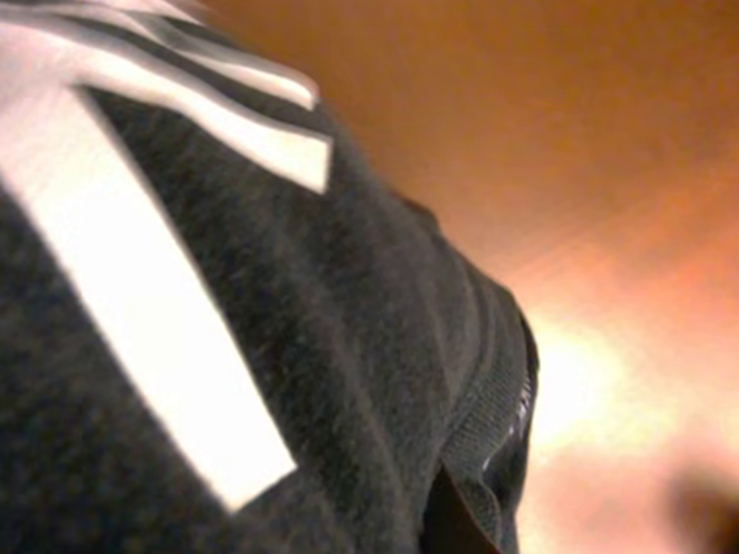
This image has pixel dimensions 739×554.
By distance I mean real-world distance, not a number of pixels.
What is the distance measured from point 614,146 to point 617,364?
0.590 feet

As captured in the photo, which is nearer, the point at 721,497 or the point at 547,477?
the point at 547,477

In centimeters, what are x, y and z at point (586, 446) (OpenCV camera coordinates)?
(16.3, 12.8, 37.3)

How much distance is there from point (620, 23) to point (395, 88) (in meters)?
0.244

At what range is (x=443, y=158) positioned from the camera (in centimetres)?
34.0

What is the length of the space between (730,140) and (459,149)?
0.328m

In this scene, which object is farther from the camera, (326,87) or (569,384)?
(569,384)

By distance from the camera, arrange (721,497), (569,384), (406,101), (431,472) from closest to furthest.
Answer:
1. (431,472)
2. (406,101)
3. (569,384)
4. (721,497)

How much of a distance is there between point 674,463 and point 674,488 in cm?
2.0

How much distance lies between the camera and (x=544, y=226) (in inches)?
14.70

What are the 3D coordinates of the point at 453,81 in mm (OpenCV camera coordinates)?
(58, -137, 350)

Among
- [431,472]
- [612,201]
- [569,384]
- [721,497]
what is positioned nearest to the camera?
[431,472]

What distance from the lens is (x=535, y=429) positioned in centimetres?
35.5

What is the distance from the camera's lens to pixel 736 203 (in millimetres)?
479

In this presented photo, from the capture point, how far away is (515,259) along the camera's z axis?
0.359 m

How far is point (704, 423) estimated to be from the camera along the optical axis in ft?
1.423

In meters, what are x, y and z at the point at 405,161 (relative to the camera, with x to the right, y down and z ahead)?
(0.023, -0.075, 0.328)

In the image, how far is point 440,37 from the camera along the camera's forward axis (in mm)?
348

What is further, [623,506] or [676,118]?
[676,118]

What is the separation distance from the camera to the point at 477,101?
1.172 feet

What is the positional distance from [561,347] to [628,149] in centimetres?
18.5

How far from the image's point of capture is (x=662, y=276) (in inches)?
16.71

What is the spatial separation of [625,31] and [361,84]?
10.63 inches
